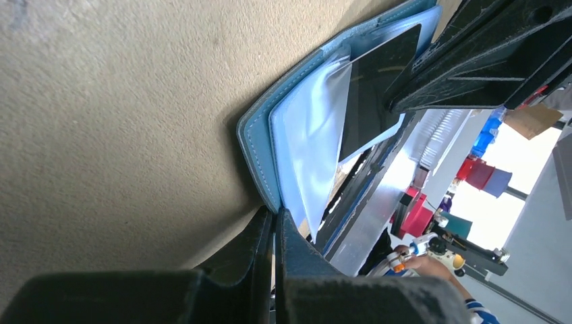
Question: Could you check which is nearer to the camera, the point at (71, 217) or the credit card @ (375, 95)?
A: the credit card @ (375, 95) B: the point at (71, 217)
Answer: B

Question: Quick sanity check: the point at (384, 90) more than 200mm out from the camera?
A: Yes B: No
Answer: B

Question: From this vantage point, how far off is the point at (222, 97)?
A: 406mm B: 198mm C: 97mm
Answer: C

